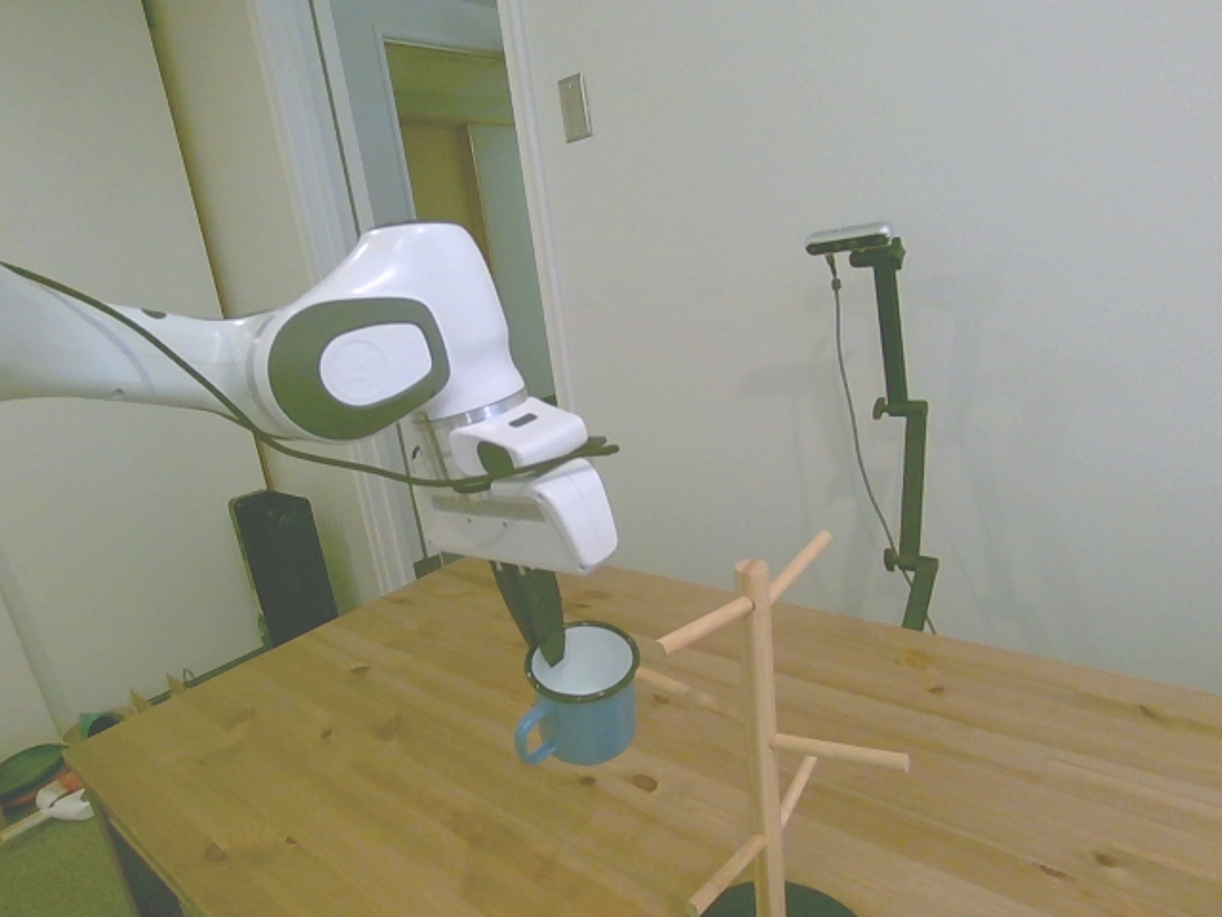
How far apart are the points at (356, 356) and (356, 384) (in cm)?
1.7
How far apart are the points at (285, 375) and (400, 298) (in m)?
0.083
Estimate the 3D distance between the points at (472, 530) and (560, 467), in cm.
11.9
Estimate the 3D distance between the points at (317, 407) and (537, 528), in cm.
16.6
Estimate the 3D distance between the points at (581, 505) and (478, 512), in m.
0.107
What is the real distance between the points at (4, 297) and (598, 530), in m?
0.353
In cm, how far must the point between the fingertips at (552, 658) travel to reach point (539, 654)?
1.3
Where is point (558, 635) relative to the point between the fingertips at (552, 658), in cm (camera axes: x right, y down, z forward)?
0.5, -2.1, -1.2
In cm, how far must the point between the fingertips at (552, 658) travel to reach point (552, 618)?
4.2
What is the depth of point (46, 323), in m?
0.434
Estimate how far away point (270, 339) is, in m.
0.440
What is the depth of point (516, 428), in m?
0.507
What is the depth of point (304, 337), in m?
0.435
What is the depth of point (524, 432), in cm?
50.1
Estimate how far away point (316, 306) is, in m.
0.443
